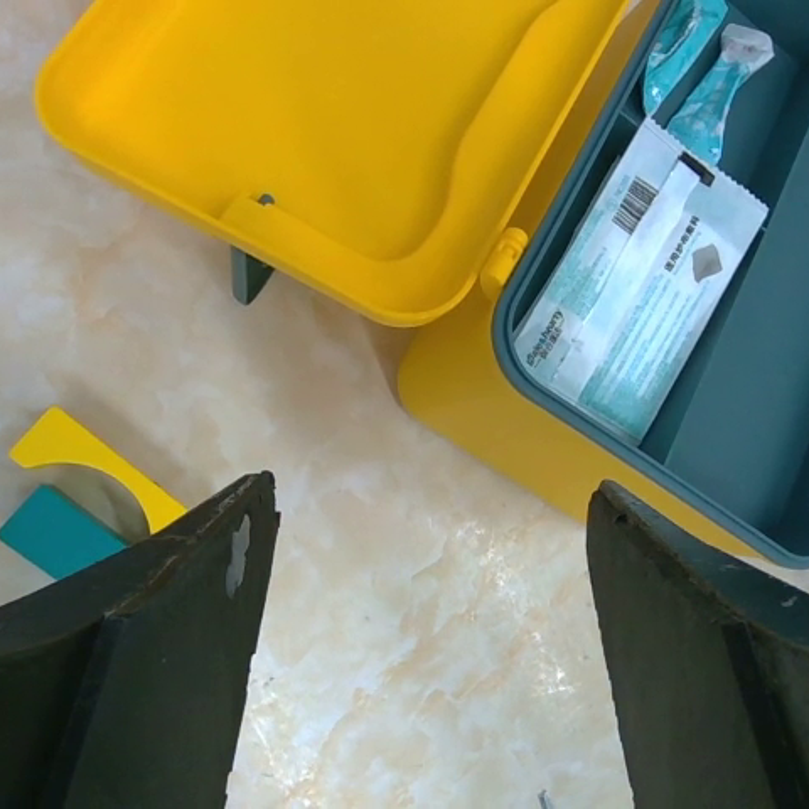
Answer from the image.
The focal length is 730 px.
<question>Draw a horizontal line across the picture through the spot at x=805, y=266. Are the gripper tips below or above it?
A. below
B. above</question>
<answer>A.</answer>
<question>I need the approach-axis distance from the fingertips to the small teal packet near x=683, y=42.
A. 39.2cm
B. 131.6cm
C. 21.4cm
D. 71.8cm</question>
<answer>C.</answer>
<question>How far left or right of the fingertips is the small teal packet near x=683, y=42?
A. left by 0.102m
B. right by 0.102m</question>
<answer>B.</answer>
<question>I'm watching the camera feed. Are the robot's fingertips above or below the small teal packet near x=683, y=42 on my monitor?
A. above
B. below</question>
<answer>B.</answer>
